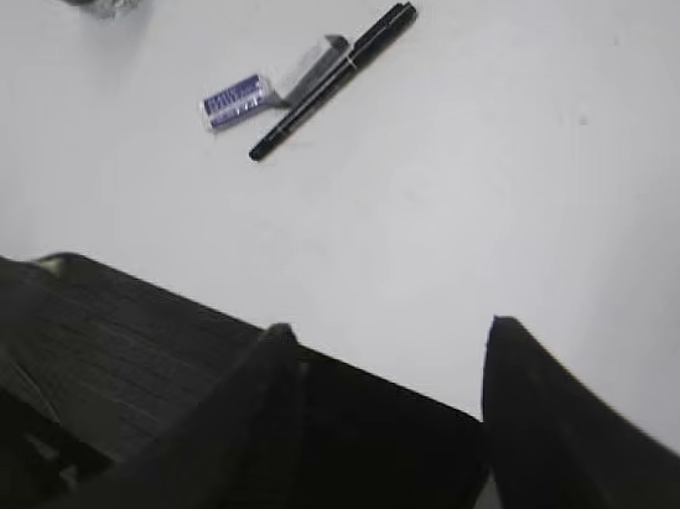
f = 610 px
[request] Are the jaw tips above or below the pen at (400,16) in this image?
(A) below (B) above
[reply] A
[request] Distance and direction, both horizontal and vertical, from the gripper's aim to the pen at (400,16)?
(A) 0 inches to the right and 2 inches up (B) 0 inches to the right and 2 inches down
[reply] A
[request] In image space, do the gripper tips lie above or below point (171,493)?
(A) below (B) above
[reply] B
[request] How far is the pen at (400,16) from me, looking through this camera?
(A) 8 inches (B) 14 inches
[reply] B
